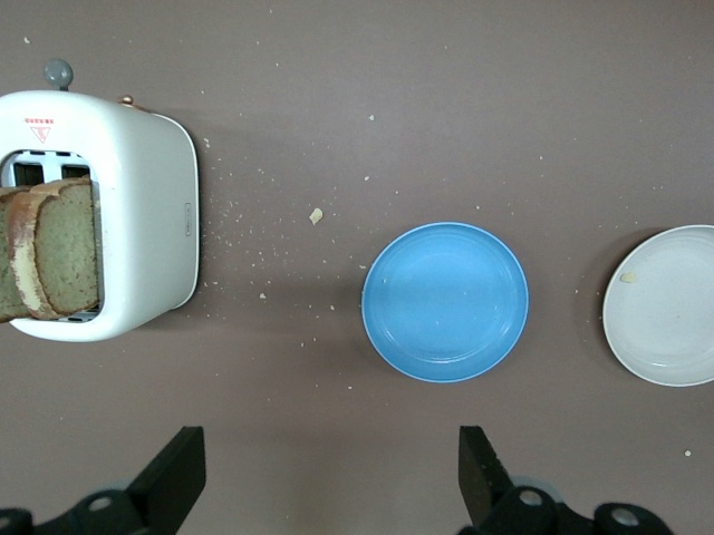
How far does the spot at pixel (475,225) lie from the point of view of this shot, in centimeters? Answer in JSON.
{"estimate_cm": 52.2}

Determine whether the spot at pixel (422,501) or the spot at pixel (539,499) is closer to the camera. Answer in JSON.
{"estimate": "spot at pixel (539,499)"}

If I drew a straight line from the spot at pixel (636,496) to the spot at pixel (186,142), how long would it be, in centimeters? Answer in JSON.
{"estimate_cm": 73.4}

